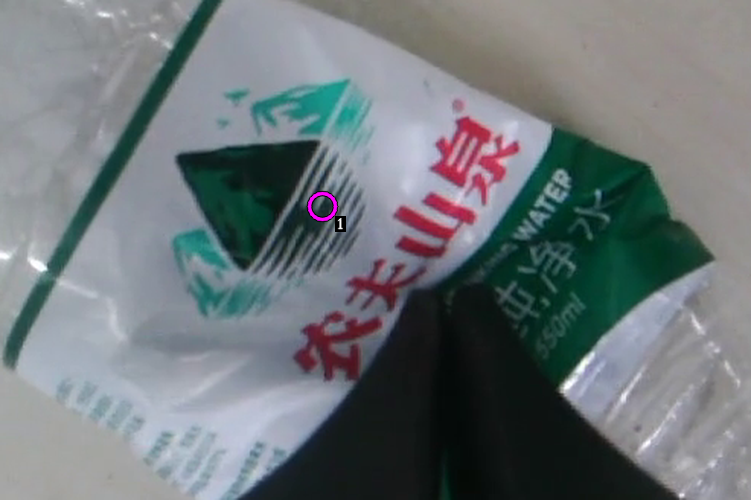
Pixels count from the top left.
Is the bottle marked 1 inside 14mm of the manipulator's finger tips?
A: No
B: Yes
A
